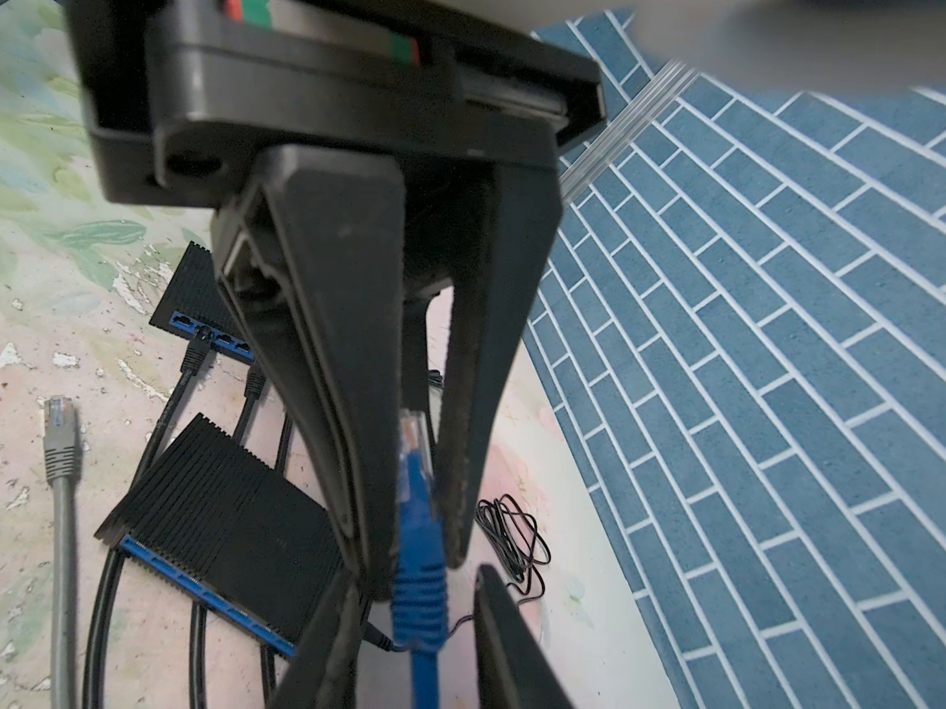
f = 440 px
Switching sharp focus from the loose grey plug at (59,429) to the blue plug at (414,470), should the focus distance move farther or nearer?
Answer:
nearer
Would shifting the gripper to the right, as the camera sees it, shrink its sideways misalignment with the loose grey plug at (59,429)?
Answer:
no
If a laser pointer held at the loose grey plug at (59,429) put its dot on the blue plug at (414,470), in which direction across the image was it shining, left or right?
Answer:
right
